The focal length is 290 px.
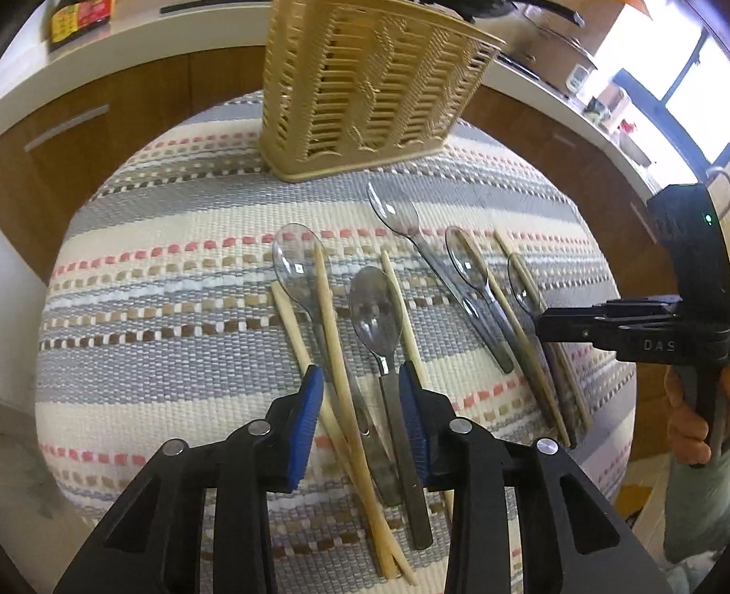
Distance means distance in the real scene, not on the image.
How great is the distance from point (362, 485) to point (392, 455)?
0.024 metres

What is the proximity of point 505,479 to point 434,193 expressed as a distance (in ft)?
0.771

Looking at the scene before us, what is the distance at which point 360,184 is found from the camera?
0.226 metres

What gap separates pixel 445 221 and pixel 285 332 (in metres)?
0.158

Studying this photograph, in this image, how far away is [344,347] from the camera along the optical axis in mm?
163

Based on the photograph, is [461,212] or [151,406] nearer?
[151,406]

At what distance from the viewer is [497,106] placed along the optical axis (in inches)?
16.61

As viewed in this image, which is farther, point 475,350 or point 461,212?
point 461,212

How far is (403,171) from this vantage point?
0.249 meters

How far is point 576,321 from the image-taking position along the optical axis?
6.43 inches

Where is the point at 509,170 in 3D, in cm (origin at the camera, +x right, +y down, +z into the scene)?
(18.6, -16.4, 31.7)

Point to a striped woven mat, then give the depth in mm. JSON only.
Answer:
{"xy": [150, 295], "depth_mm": 142}

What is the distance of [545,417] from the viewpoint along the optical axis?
6.95 inches

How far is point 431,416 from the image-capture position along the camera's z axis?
0.278 ft

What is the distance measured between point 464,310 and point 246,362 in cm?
14.5

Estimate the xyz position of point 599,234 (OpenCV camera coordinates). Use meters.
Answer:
(0.788, -0.214, 0.727)

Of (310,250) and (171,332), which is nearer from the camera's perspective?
(171,332)

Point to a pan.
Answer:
(505, 1)

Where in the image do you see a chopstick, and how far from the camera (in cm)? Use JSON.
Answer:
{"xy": [335, 346], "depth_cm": 15.5}

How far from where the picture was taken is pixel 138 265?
14.7cm

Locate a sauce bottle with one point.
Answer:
(80,10)

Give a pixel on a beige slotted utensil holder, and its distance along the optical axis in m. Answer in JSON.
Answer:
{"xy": [363, 82], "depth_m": 0.152}
